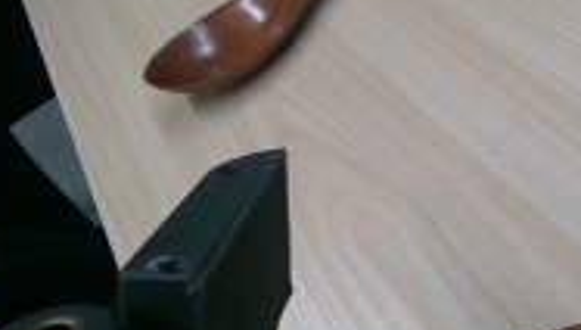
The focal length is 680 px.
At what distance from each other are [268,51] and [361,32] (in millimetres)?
34

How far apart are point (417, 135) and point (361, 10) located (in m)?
0.065

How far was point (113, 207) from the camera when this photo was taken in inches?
9.92

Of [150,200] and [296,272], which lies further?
[150,200]

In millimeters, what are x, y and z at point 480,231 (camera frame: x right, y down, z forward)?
(47, 17, 163)

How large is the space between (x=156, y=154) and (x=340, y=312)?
0.358 ft

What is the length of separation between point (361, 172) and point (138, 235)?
0.271 feet

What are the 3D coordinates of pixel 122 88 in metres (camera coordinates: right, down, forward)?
(-0.067, -0.032, 0.295)

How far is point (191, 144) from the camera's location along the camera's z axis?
0.248 meters

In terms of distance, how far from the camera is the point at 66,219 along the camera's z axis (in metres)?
0.527

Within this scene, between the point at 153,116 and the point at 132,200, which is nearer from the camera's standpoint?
the point at 132,200

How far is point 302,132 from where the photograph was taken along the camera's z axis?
0.718 feet

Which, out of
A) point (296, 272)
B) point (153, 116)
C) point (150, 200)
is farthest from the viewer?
point (153, 116)

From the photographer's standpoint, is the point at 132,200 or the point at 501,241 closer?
the point at 501,241

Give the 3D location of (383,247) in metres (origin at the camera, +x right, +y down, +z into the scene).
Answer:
(0.025, 0.022, 0.177)

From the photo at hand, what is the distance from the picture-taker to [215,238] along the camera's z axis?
0.257 ft

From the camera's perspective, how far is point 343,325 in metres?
0.171

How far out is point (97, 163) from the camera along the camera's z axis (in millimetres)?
272

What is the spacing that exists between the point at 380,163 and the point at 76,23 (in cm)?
21.7

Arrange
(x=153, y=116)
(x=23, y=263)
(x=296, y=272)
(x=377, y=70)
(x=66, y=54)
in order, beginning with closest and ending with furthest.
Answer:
(x=296, y=272), (x=377, y=70), (x=153, y=116), (x=66, y=54), (x=23, y=263)

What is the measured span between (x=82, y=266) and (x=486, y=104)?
0.252 metres

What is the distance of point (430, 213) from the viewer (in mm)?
174

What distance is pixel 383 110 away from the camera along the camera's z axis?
0.204 metres
